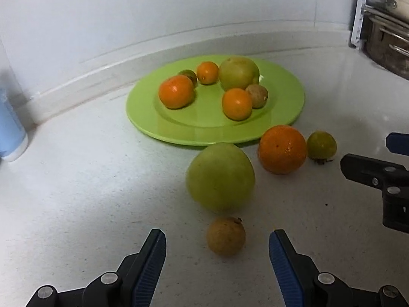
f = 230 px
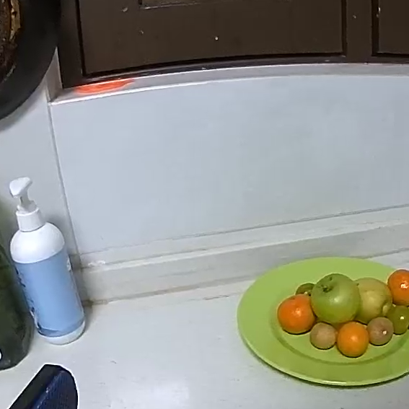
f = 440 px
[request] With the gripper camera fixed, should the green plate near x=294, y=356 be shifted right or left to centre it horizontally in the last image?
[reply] left
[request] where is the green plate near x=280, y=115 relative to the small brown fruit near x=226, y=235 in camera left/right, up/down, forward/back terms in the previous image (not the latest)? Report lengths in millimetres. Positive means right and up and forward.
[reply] (61, 102, 92)
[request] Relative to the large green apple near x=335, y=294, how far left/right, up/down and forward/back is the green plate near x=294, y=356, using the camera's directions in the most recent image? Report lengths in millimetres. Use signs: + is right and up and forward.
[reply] (-39, -60, -5)
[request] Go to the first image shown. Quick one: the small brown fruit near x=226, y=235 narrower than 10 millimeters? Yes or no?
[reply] no
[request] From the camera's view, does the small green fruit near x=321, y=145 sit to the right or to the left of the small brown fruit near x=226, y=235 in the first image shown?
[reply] right
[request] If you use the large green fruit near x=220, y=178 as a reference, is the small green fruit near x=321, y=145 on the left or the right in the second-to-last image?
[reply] right
